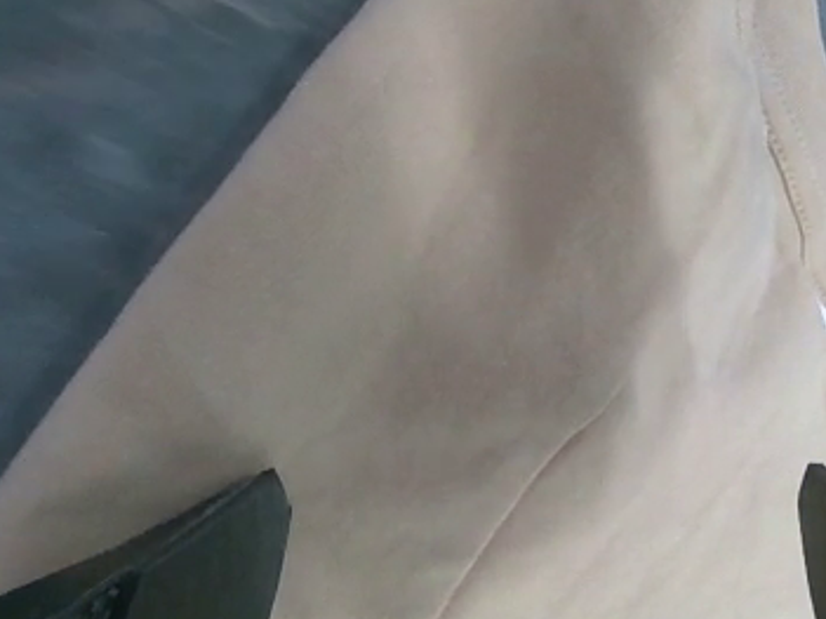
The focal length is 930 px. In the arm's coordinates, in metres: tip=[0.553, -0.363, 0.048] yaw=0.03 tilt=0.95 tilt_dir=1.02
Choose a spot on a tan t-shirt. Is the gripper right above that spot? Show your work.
Tan t-shirt: at (504, 285)
Going straight down, the gripper lands at: (465, 462)
Error right in the picture ~ 0.008 m
Error up in the picture ~ 0.031 m
Picture right, in the arm's axes = (cos(yaw), sin(yaw)) = (cos(0.03), sin(0.03)) = (1.000, 0.030)
Picture up, in the arm's axes = (-sin(yaw), cos(yaw)) = (-0.030, 1.000)
Move = error right * picture right + error up * picture up = 0.008 * (1.000, 0.030) + 0.031 * (-0.030, 1.000) = (0.007, 0.031) m
New position = tip + move = (0.553, -0.363) + (0.007, 0.031) = (0.560, -0.332) m
Distance to move = sqrt(0.007**2 + 0.031**2) = 0.032 m
Lined up (within 0.02 m)? 0.032 >= 0.02, so no
